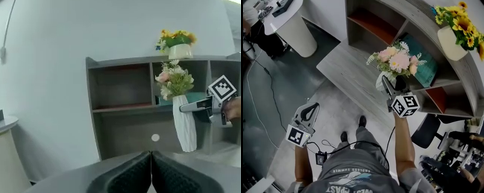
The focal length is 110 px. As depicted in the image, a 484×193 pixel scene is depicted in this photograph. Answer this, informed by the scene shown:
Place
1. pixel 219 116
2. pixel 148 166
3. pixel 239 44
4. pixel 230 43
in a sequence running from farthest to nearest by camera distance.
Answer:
pixel 239 44
pixel 230 43
pixel 219 116
pixel 148 166

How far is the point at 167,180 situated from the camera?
0.242 feet

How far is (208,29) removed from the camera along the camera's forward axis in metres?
0.551

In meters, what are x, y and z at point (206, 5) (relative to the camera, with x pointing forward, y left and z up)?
(0.547, -0.609, 0.723)

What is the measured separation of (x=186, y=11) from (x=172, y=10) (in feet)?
0.332

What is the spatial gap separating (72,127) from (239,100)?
85.0 centimetres

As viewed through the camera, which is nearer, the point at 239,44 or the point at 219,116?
the point at 219,116

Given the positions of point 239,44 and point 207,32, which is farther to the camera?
point 239,44

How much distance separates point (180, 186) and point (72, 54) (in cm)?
83.1

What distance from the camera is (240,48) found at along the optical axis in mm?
1626

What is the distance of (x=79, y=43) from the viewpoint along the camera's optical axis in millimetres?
717

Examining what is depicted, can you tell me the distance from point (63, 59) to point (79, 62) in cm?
13.5

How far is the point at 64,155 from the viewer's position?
732 mm

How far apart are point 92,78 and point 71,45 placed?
15.30 inches

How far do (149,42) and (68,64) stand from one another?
539mm

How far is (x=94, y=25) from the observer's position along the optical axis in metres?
0.696

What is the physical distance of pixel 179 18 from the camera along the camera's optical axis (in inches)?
23.26

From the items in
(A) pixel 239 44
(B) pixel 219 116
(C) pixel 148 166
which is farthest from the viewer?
(A) pixel 239 44

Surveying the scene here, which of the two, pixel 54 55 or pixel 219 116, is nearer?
pixel 219 116

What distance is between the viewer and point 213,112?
245 millimetres

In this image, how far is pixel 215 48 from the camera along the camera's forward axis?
54.2cm

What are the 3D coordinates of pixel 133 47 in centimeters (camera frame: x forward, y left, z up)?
(65.1, -6.7, 29.9)

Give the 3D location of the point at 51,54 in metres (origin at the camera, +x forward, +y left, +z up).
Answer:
(0.757, 0.502, 0.286)
